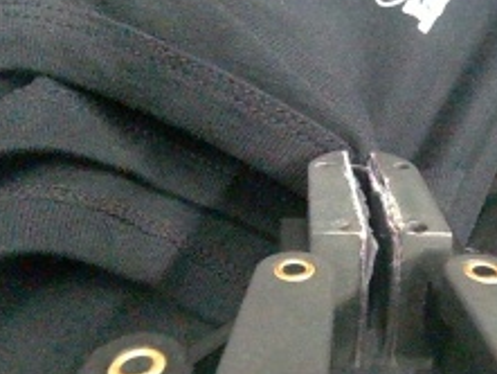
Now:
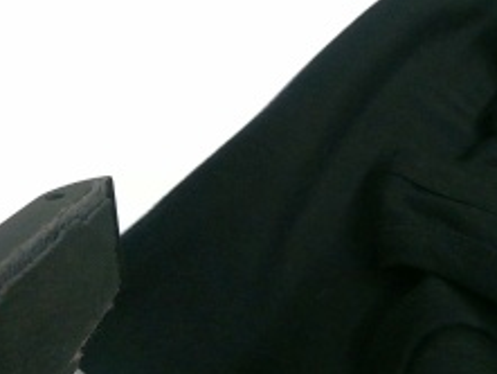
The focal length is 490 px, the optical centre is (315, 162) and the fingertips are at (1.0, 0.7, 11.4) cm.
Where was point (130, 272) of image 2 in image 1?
out of view
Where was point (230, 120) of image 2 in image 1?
out of view
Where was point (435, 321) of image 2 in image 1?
[18, 140]
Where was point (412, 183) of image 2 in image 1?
out of view
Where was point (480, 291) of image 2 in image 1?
[126, 105]
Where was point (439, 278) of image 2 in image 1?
[70, 88]
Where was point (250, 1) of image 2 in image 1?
out of view
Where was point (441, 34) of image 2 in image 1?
out of view
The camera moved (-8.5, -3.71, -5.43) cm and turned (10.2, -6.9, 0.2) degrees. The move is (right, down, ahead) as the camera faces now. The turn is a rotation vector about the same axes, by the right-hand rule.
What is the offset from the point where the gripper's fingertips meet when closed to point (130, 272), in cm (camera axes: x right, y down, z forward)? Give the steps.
In image 1: out of view, so can't triangulate
Estimated depth ~ 16.6 cm
Right of the camera = (x - centre x) * depth / focal length = (130 - 315) * 16.6 / 490 = -6.3 cm
Down from the camera = (y - centre y) * depth / focal length = (272 - 162) * 16.6 / 490 = 3.7 cm
From the fingertips = (right, down, depth) - fingertips = (-6.3, 3.7, 16.6) - (1.0, 0.7, 11.4) = (-7.3, 3.0, 5.2) cm
Is that point where the fingertips would close? no
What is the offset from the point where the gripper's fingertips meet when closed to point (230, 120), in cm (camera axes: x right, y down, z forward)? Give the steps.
In image 1: out of view, so can't triangulate
Estimated depth ~ 21.5 cm
Right of the camera = (x - centre x) * depth / focal length = (230 - 315) * 21.5 / 490 = -3.7 cm
Down from the camera = (y - centre y) * depth / focal length = (120 - 162) * 21.5 / 490 = -1.8 cm
From the fingertips = (right, down, depth) - fingertips = (-3.7, -1.8, 21.5) - (1.0, 0.7, 11.4) = (-4.7, -2.5, 10.1) cm
Is that point where the fingertips would close? no
